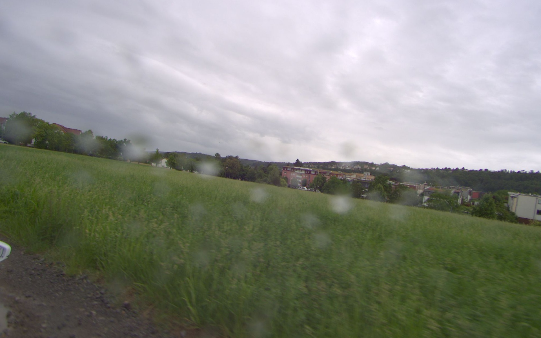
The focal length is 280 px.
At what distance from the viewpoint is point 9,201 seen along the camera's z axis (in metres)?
5.89

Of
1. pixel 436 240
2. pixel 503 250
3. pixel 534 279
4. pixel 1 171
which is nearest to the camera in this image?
pixel 534 279

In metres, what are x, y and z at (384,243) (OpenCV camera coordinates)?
(2.65, 1.51, 6.53)

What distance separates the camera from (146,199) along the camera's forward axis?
7.20 metres

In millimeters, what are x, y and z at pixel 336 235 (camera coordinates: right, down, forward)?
(1507, 1332, 6525)

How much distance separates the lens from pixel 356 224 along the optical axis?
25.7ft

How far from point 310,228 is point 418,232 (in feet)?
10.5

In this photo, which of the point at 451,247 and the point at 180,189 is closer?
the point at 451,247

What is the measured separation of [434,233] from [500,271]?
9.32 feet

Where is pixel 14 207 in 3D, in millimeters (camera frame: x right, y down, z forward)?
(-4945, 573, 5344)

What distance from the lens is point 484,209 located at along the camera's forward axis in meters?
71.4

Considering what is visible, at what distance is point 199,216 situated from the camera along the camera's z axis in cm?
603

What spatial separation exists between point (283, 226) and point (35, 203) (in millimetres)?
4981

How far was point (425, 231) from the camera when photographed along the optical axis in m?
8.21

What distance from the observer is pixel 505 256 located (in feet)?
19.5

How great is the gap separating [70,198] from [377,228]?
791 cm

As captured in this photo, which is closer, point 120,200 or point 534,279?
point 534,279

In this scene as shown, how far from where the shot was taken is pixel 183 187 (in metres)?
11.9

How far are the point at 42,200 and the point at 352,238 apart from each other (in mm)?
6437

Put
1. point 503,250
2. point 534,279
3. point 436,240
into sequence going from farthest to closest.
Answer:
point 436,240
point 503,250
point 534,279

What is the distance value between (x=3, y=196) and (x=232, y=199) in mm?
5574

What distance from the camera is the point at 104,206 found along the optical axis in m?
6.03

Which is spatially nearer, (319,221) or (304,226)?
(304,226)
